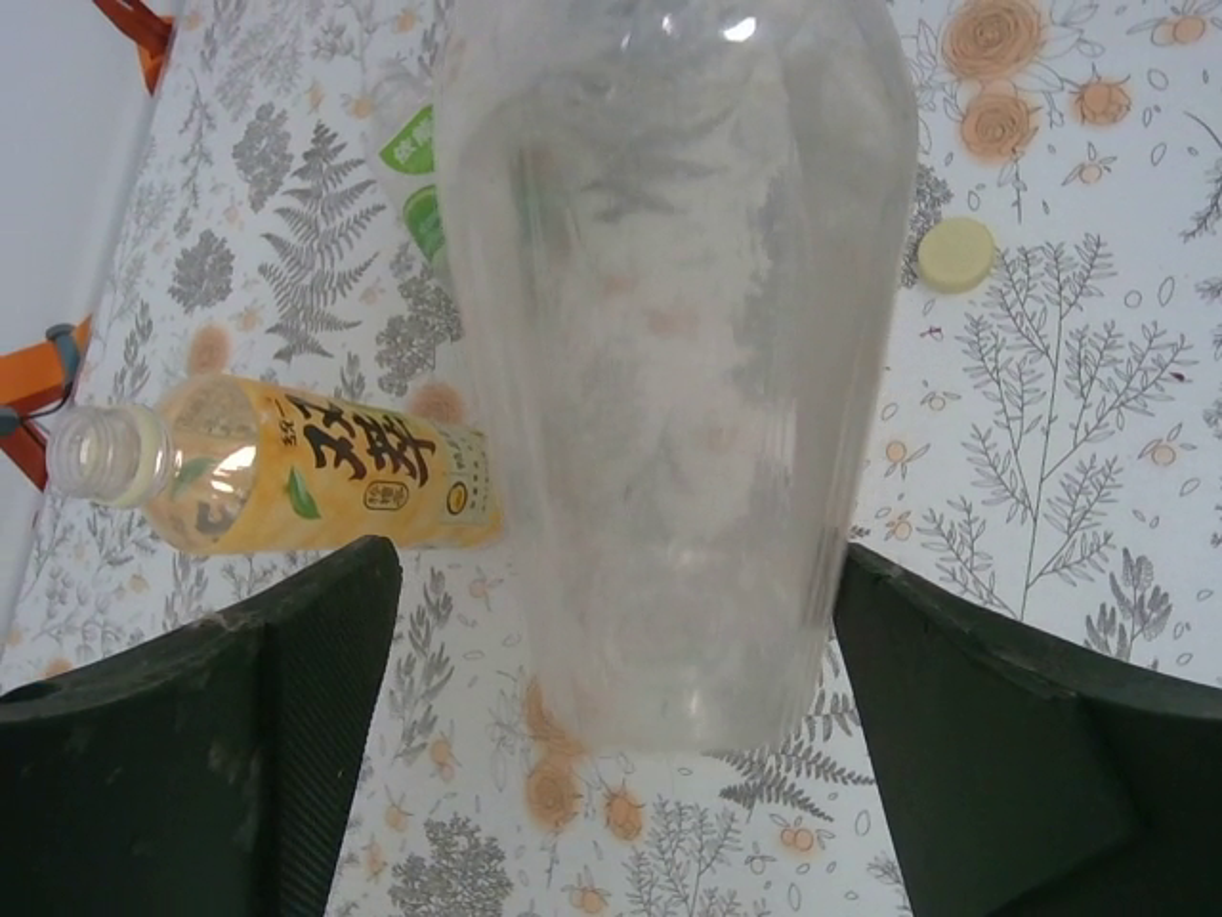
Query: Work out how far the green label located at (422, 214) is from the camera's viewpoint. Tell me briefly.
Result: 0.367 metres, roughly.
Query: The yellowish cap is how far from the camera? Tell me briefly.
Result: Close to 0.316 metres.
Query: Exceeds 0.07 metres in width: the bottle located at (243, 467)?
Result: no
